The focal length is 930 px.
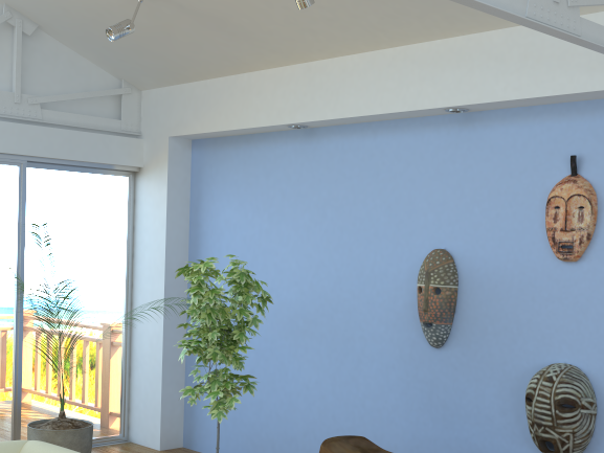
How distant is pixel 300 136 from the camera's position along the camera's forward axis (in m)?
5.84

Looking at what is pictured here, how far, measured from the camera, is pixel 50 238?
636 cm

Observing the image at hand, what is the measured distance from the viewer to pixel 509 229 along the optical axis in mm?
4700

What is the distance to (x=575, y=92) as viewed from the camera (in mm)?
4245

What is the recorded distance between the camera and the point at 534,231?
4591 mm

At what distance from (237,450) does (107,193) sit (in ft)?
6.71

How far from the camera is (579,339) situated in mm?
4382

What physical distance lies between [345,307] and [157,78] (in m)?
2.18

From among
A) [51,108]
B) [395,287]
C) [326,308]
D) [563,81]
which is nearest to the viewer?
[563,81]

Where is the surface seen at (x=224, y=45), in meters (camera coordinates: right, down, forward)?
(-0.46, -1.08, 5.66)

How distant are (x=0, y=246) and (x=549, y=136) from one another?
3545 mm

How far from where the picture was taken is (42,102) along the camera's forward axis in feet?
20.4

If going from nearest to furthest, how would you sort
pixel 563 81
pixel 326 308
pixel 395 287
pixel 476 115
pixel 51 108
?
pixel 563 81 < pixel 476 115 < pixel 395 287 < pixel 326 308 < pixel 51 108

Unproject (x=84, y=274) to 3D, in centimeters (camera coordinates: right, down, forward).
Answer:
(-153, 34, 653)

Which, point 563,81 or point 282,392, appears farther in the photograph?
point 282,392

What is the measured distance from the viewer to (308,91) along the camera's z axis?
217 inches

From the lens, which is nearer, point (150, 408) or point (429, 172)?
point (429, 172)

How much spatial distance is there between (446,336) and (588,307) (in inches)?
33.3

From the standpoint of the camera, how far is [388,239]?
5277 millimetres

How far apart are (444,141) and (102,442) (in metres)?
3.37

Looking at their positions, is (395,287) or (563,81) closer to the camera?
(563,81)

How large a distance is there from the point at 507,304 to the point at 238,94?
7.57 feet

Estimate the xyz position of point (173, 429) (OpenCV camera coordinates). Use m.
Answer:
(-0.91, 1.44, 6.54)
